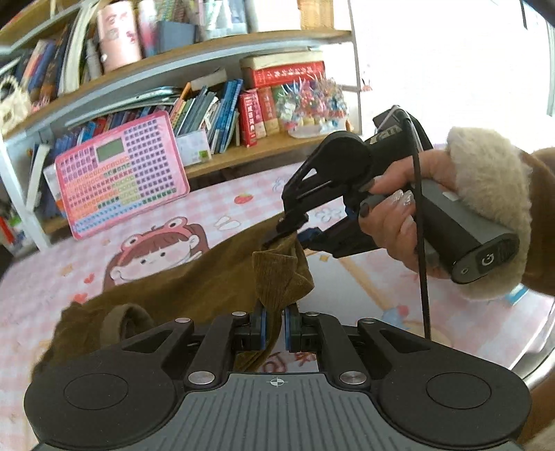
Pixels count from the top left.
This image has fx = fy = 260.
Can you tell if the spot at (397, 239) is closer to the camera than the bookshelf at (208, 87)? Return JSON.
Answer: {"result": true}
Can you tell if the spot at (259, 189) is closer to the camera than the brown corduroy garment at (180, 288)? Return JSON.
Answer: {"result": false}
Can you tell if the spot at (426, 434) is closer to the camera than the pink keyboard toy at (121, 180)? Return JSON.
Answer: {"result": true}
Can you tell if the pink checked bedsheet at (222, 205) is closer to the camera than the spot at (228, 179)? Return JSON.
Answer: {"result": true}
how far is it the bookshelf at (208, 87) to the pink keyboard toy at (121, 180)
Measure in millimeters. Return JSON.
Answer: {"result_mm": 319}
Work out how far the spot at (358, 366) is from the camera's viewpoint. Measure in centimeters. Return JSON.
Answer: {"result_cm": 6.3}
